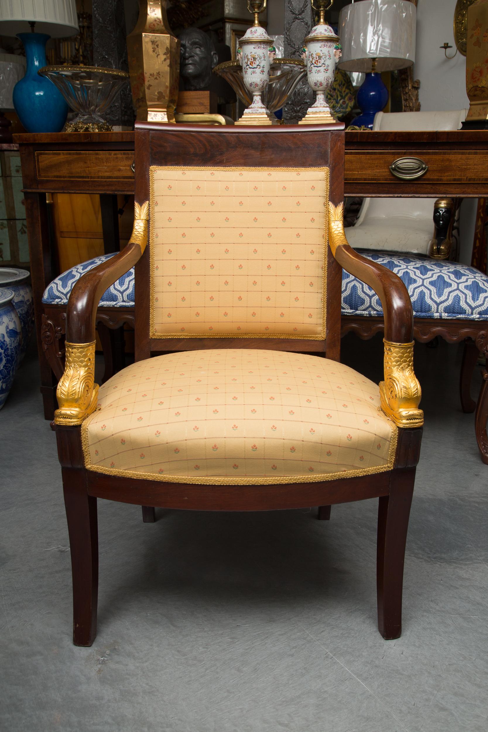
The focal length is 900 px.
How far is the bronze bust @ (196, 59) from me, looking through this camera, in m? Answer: 3.00 metres
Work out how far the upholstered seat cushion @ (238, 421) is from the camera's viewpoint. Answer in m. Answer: 1.54 metres
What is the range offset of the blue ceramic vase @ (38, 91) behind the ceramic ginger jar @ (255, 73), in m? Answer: 0.38 metres
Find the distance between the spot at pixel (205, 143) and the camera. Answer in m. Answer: 1.85 metres
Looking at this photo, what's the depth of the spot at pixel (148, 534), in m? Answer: 2.02 metres
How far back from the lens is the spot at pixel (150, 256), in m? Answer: 1.85 metres
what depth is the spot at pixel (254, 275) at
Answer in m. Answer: 1.86 metres
